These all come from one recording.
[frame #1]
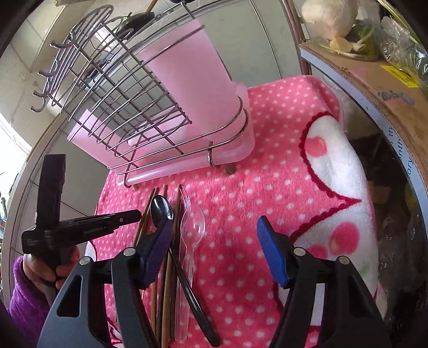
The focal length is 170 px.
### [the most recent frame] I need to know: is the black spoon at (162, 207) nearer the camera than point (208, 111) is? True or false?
False.

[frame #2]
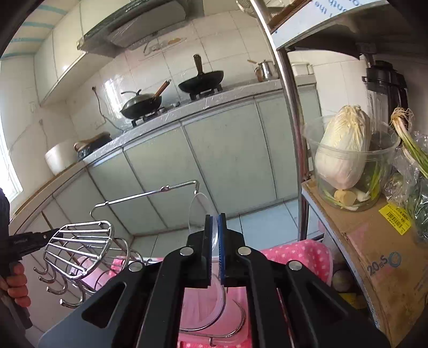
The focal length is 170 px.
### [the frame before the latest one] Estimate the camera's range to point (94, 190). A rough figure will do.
796 mm.

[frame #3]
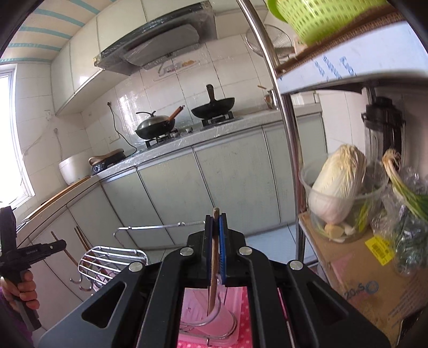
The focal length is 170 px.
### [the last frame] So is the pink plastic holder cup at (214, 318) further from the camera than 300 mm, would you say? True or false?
False.

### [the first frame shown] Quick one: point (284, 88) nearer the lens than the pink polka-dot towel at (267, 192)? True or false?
False.

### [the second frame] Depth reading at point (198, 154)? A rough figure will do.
882 mm.

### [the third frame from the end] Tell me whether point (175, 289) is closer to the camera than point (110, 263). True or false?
False.

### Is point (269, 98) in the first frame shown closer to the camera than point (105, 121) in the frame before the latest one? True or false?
True.

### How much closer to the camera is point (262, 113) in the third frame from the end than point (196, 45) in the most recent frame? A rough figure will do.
861 mm.

